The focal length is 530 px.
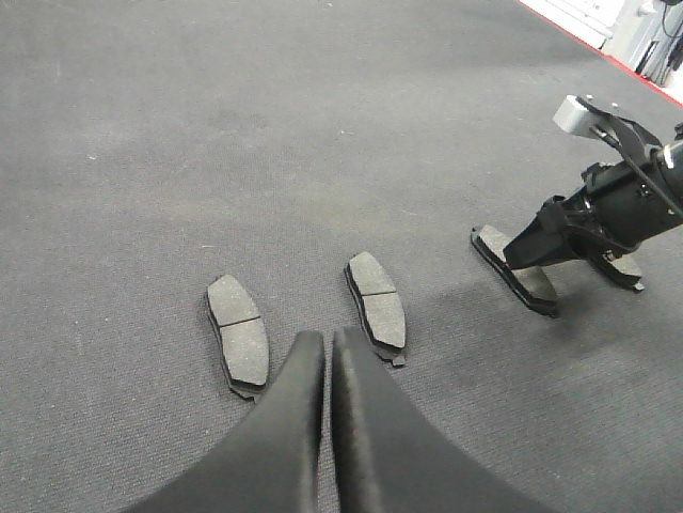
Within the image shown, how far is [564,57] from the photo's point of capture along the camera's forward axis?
92.9cm

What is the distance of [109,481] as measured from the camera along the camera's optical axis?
1.020 ft

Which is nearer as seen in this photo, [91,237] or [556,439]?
[556,439]

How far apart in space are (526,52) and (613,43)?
21.9 centimetres

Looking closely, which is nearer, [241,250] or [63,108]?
[241,250]

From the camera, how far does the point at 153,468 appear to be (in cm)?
32.0

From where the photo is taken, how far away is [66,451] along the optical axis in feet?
1.05

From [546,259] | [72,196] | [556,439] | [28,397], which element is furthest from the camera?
[72,196]

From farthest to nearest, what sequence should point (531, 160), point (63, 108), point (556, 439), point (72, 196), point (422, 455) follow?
point (531, 160) > point (63, 108) > point (72, 196) > point (556, 439) > point (422, 455)

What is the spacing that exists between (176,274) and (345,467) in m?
0.37

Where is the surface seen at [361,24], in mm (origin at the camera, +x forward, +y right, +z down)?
(890, 53, -350)

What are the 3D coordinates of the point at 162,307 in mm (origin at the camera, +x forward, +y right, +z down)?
(404, -128, 57)

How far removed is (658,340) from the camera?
46.6 cm

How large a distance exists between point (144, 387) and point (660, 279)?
486 mm

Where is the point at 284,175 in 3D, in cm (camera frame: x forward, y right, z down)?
(54.8, -4.7, -5.9)

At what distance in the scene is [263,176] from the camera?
21.30 inches

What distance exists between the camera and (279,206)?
0.51 meters

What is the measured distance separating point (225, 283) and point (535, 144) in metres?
0.46

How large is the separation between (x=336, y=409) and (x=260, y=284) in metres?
0.34

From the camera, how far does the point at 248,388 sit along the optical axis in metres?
0.36

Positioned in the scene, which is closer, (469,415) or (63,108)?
(469,415)

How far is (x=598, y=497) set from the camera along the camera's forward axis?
354mm

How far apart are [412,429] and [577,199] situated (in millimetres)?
381
